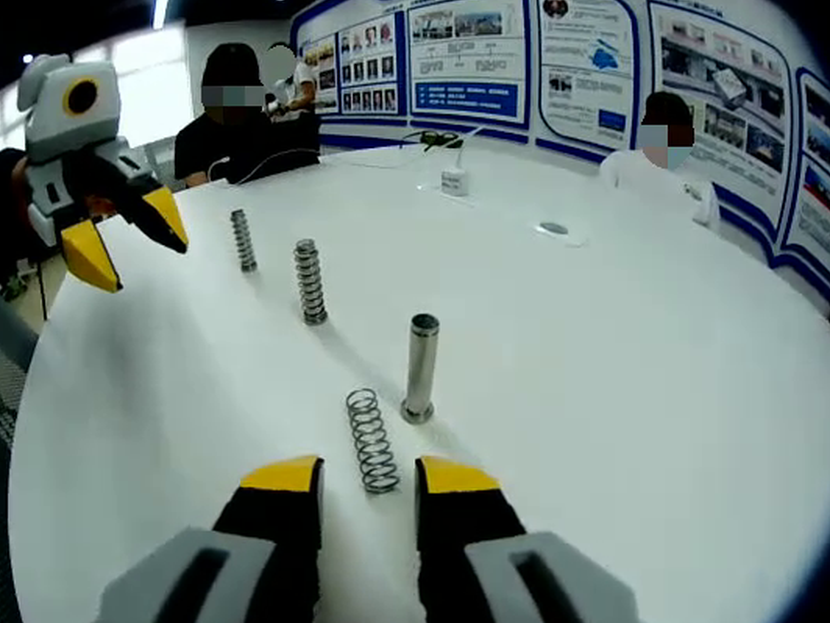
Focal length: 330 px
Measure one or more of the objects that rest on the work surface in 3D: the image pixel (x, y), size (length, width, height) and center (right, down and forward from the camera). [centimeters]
- metal pin: [417, 408], [1.2, 1.1, 5.7], [0.3, 2.8, 14.3] cm

